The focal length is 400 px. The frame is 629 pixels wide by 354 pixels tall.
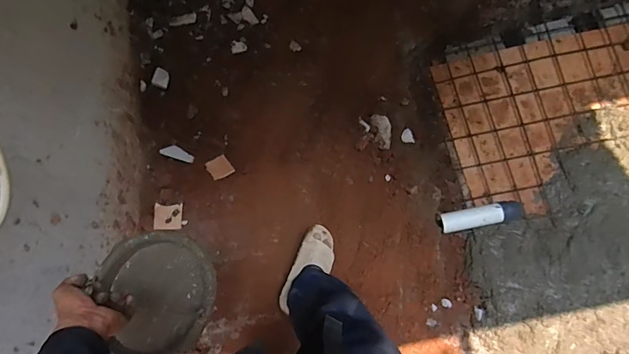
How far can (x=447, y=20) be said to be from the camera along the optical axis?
6.919 ft

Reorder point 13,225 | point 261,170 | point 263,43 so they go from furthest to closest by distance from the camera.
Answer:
1. point 263,43
2. point 261,170
3. point 13,225

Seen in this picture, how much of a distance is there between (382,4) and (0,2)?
5.215 ft

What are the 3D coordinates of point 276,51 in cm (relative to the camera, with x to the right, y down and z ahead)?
(-16.4, -53.8, 173.5)

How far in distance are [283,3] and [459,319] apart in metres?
1.612

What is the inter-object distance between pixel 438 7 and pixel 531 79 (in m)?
0.615

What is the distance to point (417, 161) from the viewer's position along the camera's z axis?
1940mm

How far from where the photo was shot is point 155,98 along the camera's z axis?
160.2cm

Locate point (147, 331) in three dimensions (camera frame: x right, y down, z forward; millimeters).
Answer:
(-337, 311, 815)

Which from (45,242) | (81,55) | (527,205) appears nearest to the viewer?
(45,242)

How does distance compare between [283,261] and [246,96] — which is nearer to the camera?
[283,261]

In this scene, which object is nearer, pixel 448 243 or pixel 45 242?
pixel 45 242

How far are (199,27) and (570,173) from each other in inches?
73.73

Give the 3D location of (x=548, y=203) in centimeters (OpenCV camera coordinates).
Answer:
(114.1, 13.2, 197.3)

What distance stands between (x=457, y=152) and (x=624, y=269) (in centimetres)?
90.6

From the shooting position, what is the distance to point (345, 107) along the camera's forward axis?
166.6 centimetres

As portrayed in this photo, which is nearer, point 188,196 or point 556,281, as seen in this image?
point 188,196

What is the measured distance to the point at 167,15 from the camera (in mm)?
1653

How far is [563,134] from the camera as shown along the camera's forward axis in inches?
81.01

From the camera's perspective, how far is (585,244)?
190.0 cm

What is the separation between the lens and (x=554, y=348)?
1.779 m

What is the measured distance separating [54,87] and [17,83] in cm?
15.0

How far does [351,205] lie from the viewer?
160.9 centimetres
